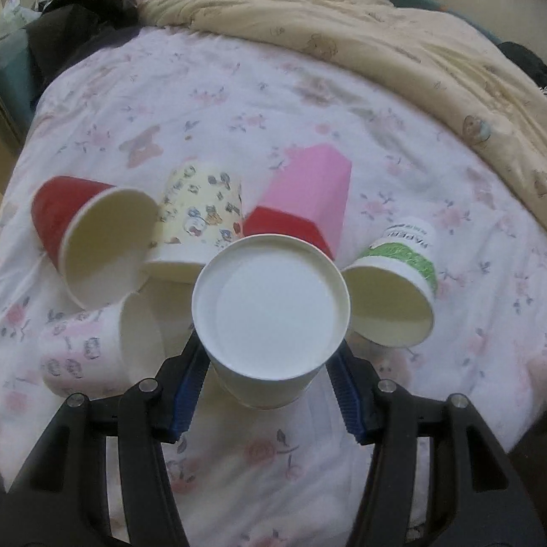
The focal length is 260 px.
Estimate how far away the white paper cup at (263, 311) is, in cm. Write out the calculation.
True size: about 5.1 cm
Endpoints: (207, 265), (324, 363)
Size in the image = sqrt((324 - 207)^2 + (363 - 265)^2) = 153 px
Depth = focal length * true size / size in the image = 260 * 5.1 / 153 = 8.7 cm
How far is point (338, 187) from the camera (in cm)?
17.7
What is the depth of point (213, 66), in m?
0.33
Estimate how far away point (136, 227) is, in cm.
15.4
